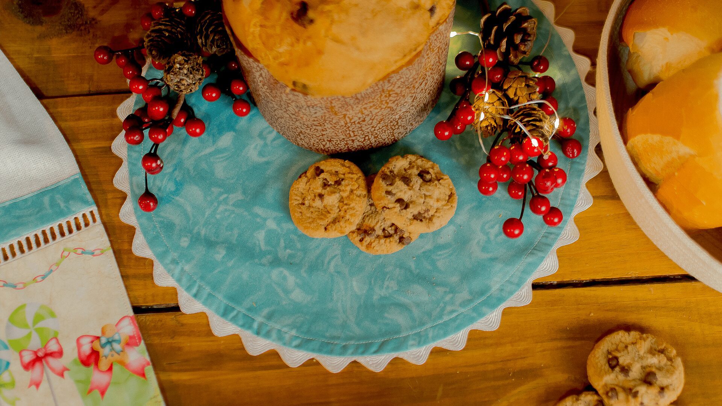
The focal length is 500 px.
Q1. How far is the chocolate chip cookie near (x=414, y=193) from where the picture was taken?
A1. roughly 13.7 inches

Q2. Can you tell how far the red berry sprig near (x=512, y=149) is from the camera?
A2. roughly 13.5 inches

Q3. How far away from the viewer does the pine cone near (x=167, y=37) sit?
A3. roughly 13.6 inches

Q4. Could you estimate how far point (x=509, y=101) is from the camera?
A4. roughly 13.8 inches

Q5. Tell me how far into the scene point (x=61, y=54) sits, measured from the camera.
A5. roughly 16.1 inches

Q6. What is the depth value of point (x=399, y=40)?
A6. roughly 9.9 inches

Q7. what is distance of point (x=408, y=320) to the camera
A7. roughly 14.4 inches

